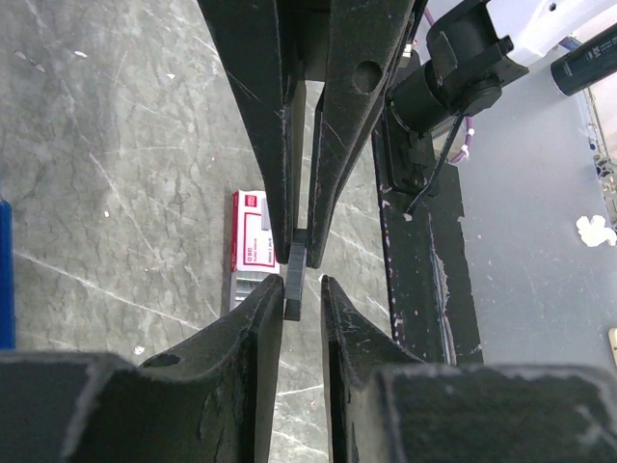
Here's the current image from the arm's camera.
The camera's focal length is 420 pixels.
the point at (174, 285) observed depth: 308 mm
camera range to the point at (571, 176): 660 mm
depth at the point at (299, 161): 155 mm
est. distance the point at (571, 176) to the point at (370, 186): 429 mm
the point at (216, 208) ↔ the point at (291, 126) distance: 222 mm
